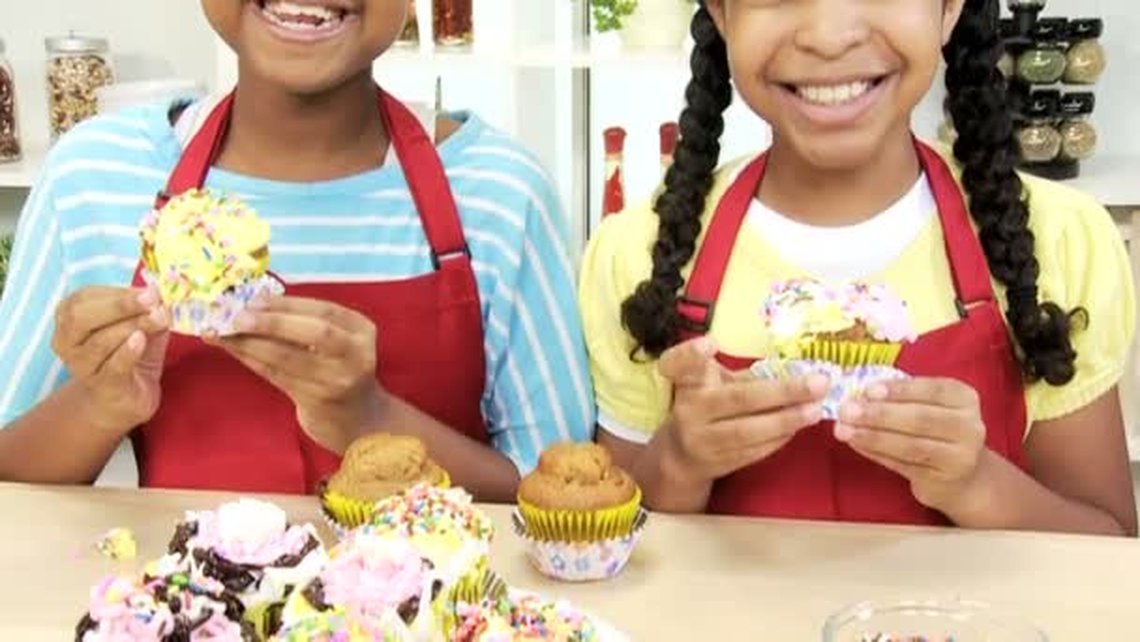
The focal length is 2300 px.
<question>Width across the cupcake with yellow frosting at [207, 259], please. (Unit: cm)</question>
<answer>6.5</answer>
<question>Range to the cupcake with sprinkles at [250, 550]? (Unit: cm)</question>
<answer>97.8</answer>
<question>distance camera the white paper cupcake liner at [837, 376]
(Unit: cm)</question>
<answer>114.5</answer>
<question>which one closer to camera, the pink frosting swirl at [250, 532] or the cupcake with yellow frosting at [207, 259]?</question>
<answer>pink frosting swirl</answer>
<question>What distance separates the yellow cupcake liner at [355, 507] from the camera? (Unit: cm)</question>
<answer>110.9</answer>
